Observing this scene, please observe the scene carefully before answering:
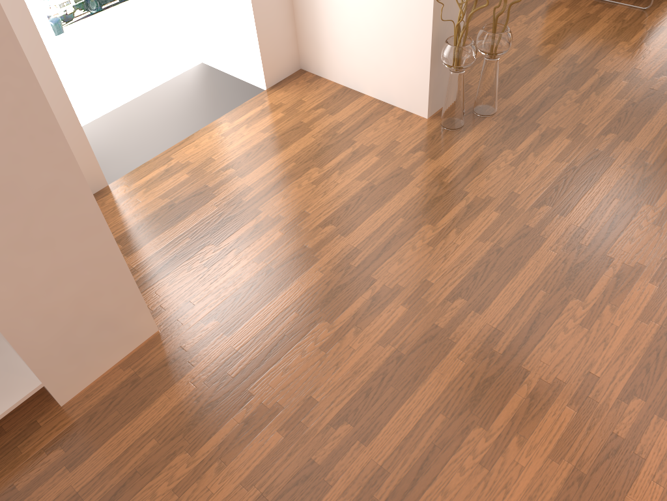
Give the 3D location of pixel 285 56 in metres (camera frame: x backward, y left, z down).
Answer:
(-4.05, 0.34, -1.36)

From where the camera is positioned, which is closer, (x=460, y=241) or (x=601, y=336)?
(x=601, y=336)

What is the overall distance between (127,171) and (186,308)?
204 cm

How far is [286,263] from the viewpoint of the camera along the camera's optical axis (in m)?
2.87

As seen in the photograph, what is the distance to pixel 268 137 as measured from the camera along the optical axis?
364 centimetres

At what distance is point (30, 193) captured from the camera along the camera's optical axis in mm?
1881

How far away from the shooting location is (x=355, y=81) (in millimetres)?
3903

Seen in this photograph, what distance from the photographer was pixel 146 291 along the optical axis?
9.23 ft

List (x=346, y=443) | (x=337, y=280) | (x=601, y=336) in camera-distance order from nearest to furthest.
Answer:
(x=346, y=443), (x=601, y=336), (x=337, y=280)

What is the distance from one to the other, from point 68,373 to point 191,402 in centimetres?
51

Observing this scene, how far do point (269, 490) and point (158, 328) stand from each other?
3.10 ft

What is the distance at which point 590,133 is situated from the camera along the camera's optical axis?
3432 millimetres

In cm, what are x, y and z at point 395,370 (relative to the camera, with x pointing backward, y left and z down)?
(-241, -26, 50)

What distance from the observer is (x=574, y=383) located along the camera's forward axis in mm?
2306

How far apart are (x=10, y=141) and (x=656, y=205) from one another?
9.55ft

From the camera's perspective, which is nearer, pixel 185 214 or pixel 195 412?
pixel 195 412

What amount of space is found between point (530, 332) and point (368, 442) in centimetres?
86

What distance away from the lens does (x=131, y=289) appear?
2405 mm

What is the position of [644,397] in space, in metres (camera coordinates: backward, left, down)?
(-2.24, -1.21, 0.57)

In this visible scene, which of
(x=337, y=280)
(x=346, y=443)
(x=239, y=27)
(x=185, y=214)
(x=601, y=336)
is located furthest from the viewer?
(x=239, y=27)

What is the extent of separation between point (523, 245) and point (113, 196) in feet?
7.49

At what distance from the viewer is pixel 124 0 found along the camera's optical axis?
17.1 ft
